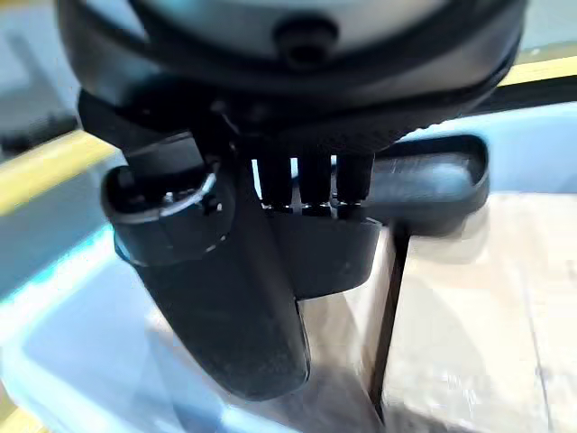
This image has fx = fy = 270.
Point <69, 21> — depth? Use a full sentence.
In camera coordinates, point <69, 21> has a depth of 0.045 meters.
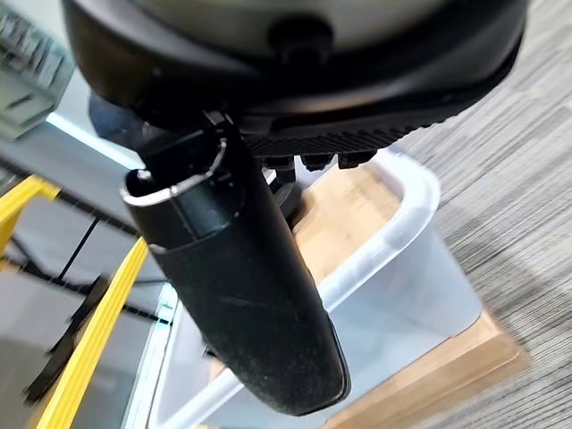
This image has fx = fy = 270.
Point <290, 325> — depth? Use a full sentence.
In camera coordinates, point <290, 325> has a depth of 0.081 meters.
